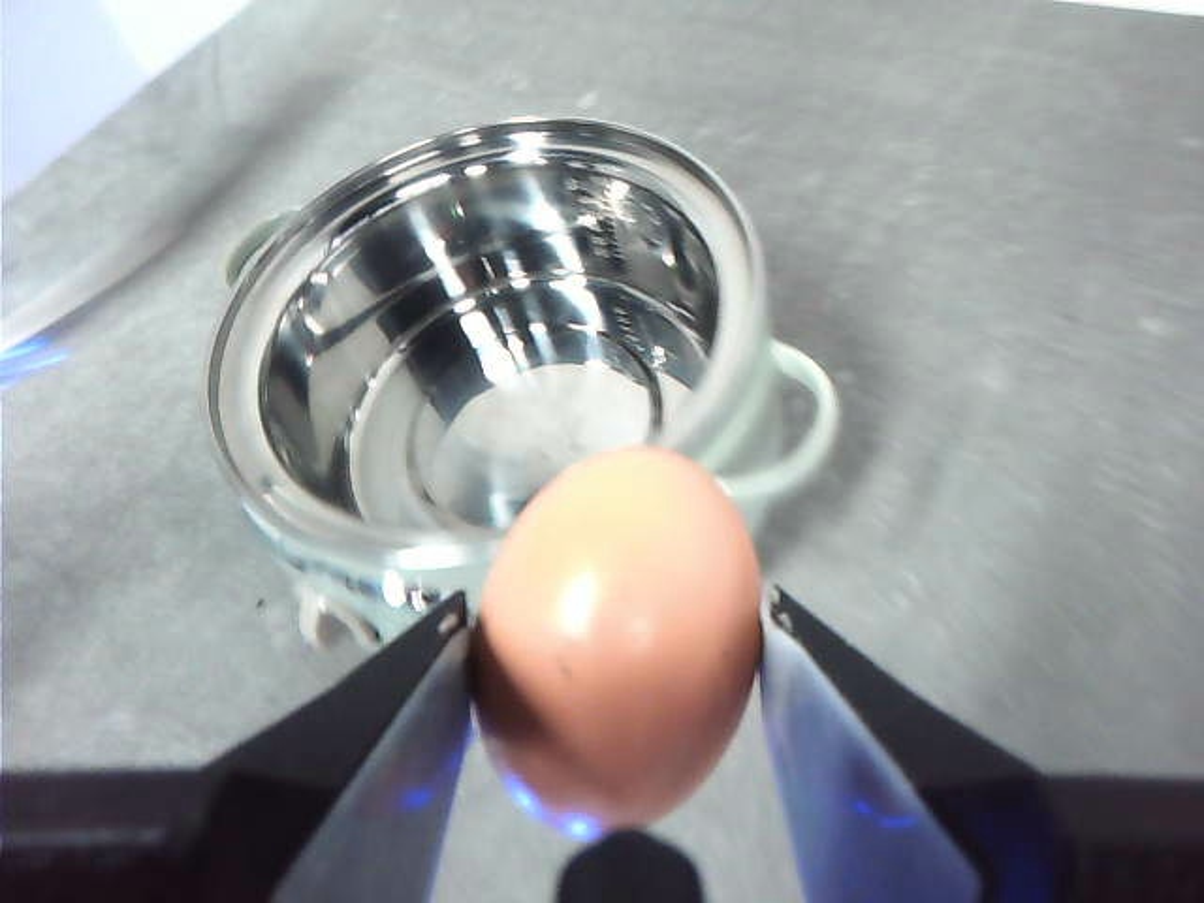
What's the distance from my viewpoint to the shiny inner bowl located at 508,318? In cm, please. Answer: 46.8 cm
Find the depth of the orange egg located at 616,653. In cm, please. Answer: 10.5 cm
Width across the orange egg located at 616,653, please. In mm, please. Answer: 39 mm
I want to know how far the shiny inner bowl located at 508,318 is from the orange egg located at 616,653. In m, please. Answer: 0.380 m
